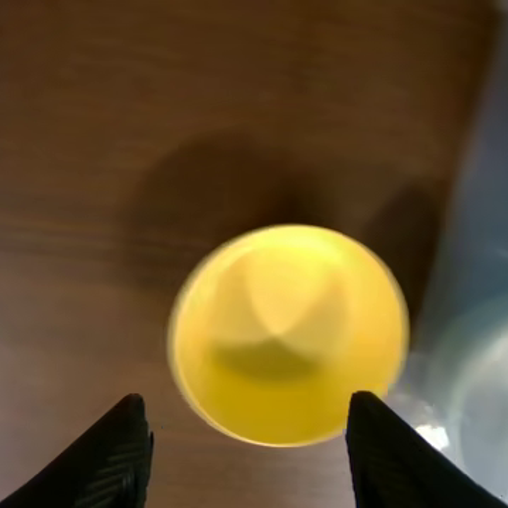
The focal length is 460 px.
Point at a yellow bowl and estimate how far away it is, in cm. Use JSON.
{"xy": [286, 331], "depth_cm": 27.8}
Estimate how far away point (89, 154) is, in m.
0.25
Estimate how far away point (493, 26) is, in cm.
25.2
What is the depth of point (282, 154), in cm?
25.7
